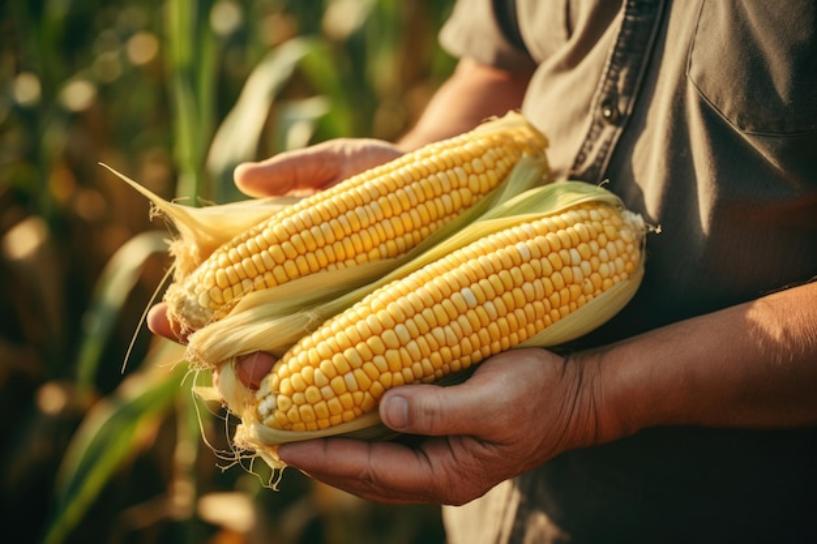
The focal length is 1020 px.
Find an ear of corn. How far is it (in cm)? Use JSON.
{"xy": [397, 282], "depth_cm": 45.8}
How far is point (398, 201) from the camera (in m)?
0.476
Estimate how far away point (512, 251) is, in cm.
45.8
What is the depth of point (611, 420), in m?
0.455
